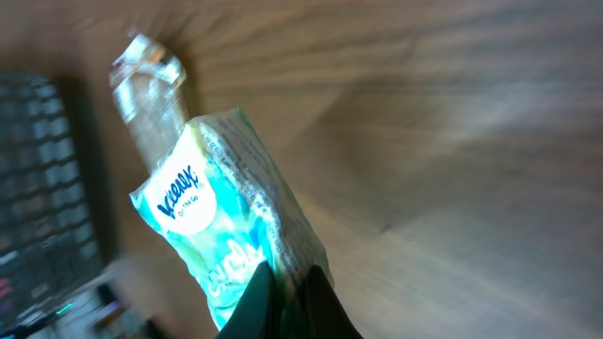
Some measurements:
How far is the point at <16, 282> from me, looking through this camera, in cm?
Approximately 44.1 cm.

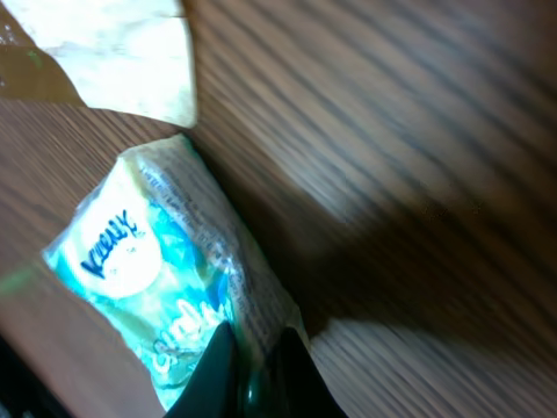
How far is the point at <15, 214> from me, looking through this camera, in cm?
Approximately 18.8 cm.

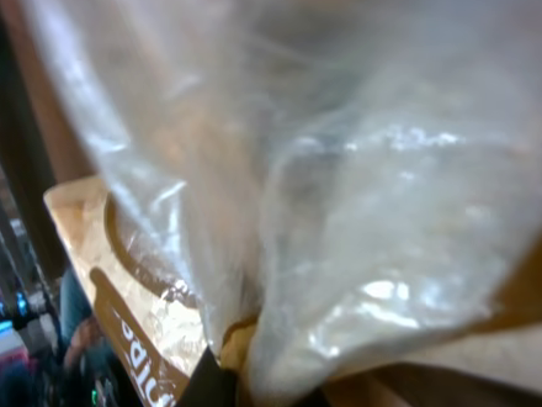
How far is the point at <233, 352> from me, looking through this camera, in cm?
Approximately 7.7 cm.

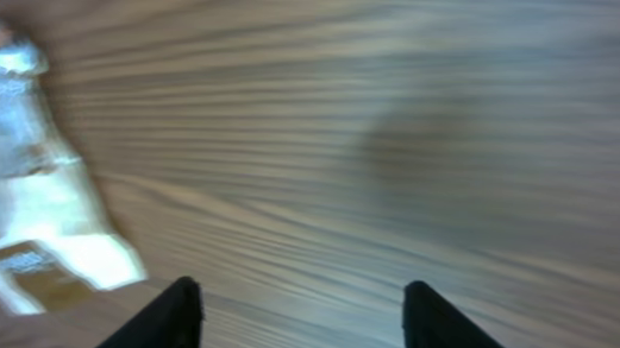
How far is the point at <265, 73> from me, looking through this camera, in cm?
Approximately 21.9 cm.

